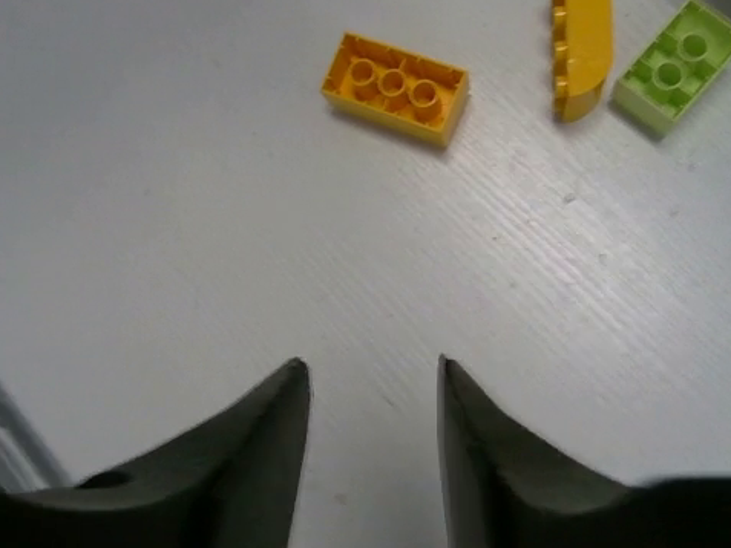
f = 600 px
Question: Where along the depth axis is the spot at pixel [576, 366], counting from the camera, in millimetres? Digits only.
Answer: 269

Question: What's the z-distance of the spot at pixel [406, 23] from the camera, in millimetres? Digits only.
Answer: 309

Question: Can you tell me which is farther away, the spot at pixel [340, 267] or the spot at pixel [532, 435]?
Answer: spot at pixel [340, 267]

Question: How far apart, point to point, are the spot at pixel [675, 189] and the spot at pixel [340, 267], in millimetres? Digits only.
Answer: 161

Question: quick check: the spot at pixel [713, 443] or the spot at pixel [164, 317] closer to cam?
Answer: spot at pixel [713, 443]

Question: Using depth, how far is the spot at pixel [713, 443] from the spot at pixel [406, 23], in millimetres? Digits only.
Answer: 248

